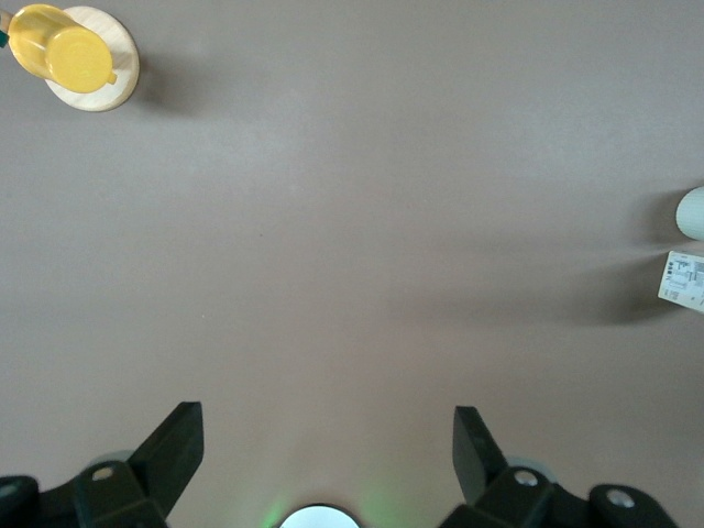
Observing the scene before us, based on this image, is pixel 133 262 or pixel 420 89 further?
pixel 133 262

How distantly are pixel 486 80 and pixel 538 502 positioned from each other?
58.4 centimetres

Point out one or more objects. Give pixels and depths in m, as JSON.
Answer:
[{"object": "milk", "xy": [684, 277], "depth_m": 0.583}]

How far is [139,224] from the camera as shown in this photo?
24.36 inches

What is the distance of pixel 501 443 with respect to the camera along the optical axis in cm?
68.2

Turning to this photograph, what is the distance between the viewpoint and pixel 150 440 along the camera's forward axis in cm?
12.3

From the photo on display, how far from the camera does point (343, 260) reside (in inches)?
24.61

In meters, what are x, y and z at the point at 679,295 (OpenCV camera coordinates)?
(0.452, 0.037, 0.589)

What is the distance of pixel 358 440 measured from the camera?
0.69 meters

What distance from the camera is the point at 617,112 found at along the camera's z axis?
0.58 m

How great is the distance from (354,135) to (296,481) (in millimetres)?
556

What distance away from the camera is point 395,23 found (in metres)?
0.56

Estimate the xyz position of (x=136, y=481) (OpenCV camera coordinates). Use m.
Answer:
(-0.055, 0.053, 0.105)

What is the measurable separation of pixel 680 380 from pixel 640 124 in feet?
1.29

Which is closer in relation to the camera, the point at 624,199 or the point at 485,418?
the point at 624,199

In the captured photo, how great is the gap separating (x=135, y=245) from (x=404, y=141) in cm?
41.8

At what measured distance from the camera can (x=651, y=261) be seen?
2.033 ft
